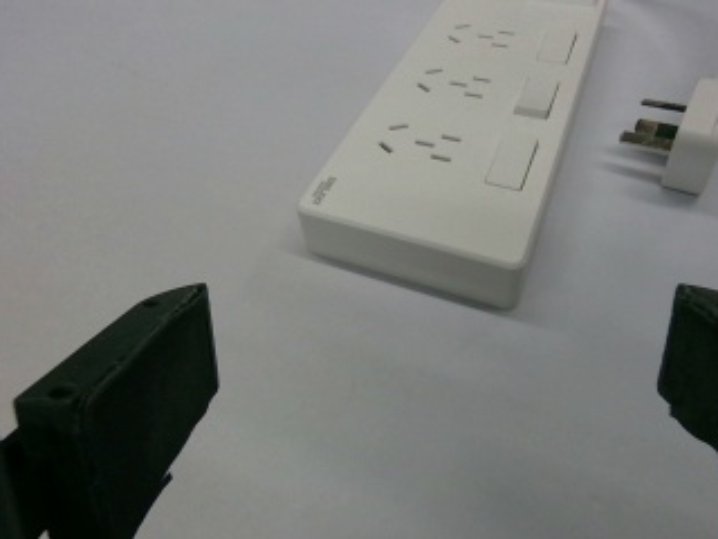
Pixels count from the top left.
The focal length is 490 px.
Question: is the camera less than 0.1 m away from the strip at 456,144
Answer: No

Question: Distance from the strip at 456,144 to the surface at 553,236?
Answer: 0.053 m

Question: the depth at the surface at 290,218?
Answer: 0.214 m

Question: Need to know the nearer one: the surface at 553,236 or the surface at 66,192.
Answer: The surface at 553,236

